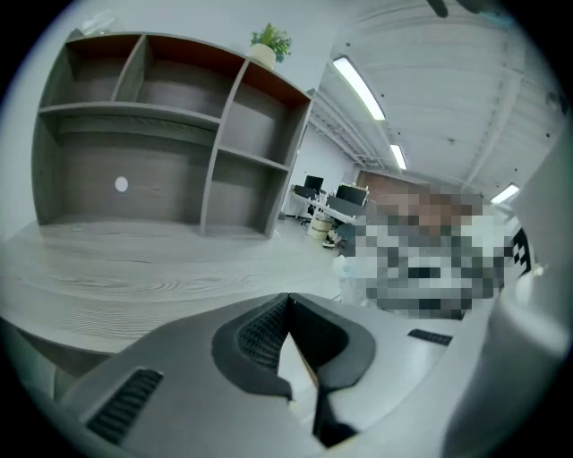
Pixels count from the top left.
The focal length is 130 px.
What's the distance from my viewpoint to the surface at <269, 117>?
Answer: Roughly 1.4 feet
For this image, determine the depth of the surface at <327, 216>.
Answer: Roughly 9.7 feet
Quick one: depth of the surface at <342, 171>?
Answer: Roughly 15.3 feet
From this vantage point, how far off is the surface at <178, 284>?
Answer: Roughly 0.7 feet
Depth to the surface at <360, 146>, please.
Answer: Roughly 11.5 feet
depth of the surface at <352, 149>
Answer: Roughly 13.1 feet
